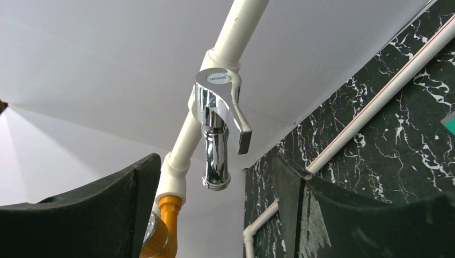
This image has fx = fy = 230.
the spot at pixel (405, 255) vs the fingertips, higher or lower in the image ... lower
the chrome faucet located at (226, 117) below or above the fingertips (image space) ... above
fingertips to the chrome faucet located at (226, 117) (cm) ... 3.5
